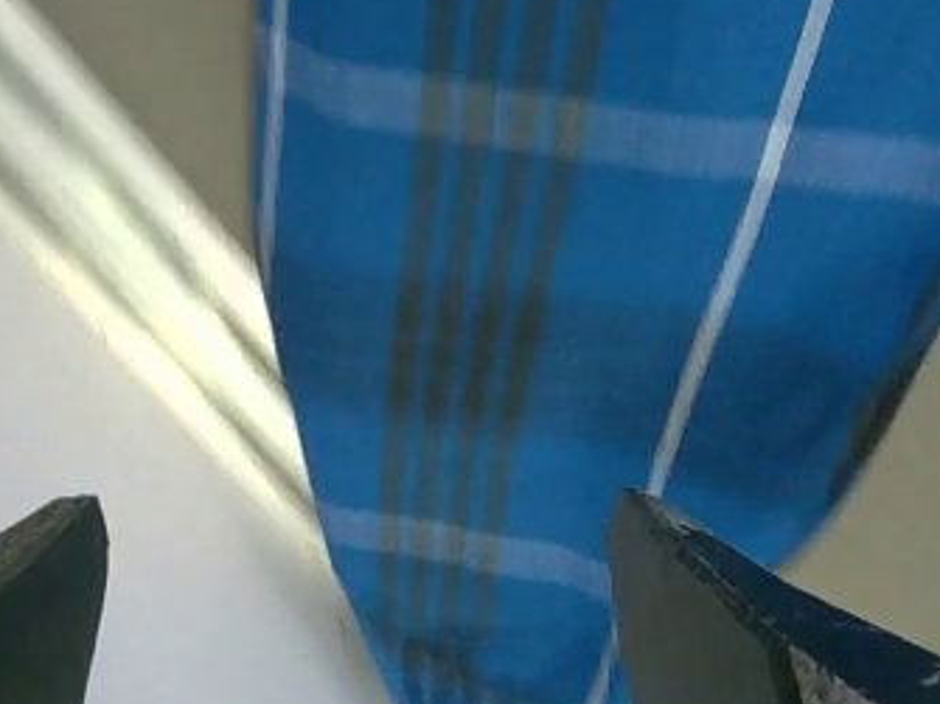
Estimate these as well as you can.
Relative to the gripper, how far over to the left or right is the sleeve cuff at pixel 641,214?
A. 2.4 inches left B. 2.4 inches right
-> B
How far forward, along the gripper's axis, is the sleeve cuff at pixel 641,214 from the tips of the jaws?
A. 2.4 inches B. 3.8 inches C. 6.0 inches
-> B
